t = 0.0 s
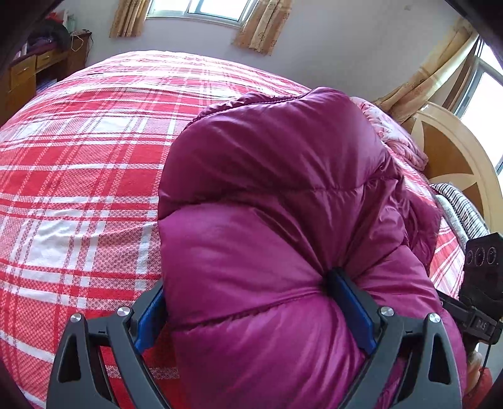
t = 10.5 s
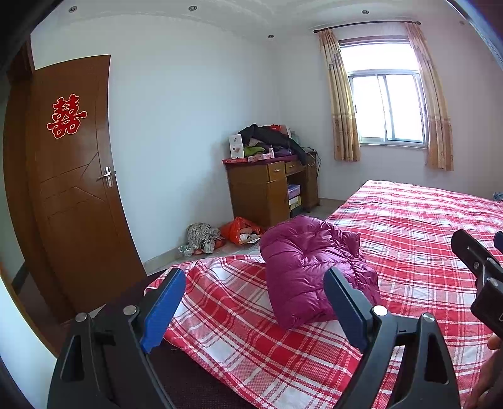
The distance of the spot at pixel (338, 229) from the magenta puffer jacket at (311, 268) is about 16.0 cm.
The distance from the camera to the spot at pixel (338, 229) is 45.4 cm.
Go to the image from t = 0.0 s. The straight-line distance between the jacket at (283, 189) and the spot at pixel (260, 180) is 1.2 cm.
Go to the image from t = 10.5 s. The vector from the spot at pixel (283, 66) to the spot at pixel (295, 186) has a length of 190.1 cm.
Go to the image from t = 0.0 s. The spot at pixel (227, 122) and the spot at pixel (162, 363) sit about 13.2 cm from each other.
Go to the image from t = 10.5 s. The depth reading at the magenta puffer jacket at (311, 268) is 35.0 cm.
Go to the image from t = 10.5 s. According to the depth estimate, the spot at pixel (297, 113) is 240.1 cm from the camera.
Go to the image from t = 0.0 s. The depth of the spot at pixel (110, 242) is 10.3 cm.
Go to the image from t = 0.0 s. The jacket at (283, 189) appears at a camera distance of 9.4 cm.
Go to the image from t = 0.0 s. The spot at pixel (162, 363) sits 7.3 cm from the camera.
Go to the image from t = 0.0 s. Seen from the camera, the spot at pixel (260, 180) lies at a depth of 9.2 cm.
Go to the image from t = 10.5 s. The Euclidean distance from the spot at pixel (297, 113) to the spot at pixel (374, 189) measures 181.8 cm.
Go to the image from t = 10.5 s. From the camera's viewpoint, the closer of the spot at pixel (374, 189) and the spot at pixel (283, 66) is the spot at pixel (374, 189).
